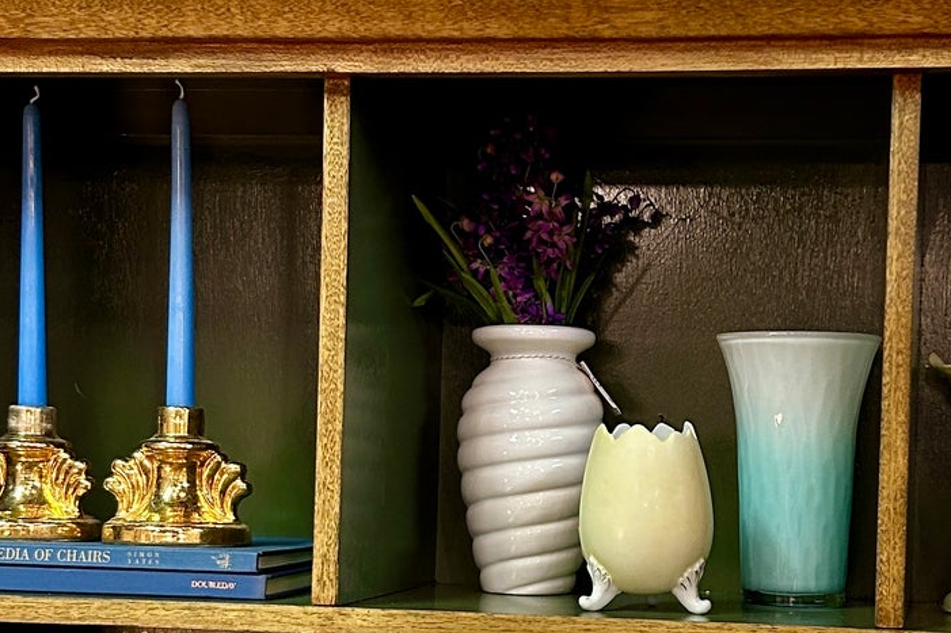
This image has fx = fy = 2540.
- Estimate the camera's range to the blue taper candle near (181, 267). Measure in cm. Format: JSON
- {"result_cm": 179.3}
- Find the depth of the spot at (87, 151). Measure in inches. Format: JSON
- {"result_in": 78.9}
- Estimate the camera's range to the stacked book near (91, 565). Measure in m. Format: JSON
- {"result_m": 1.743}
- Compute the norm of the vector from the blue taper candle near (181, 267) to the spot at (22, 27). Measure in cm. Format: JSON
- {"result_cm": 20.5}
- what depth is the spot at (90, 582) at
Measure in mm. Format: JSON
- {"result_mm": 1738}
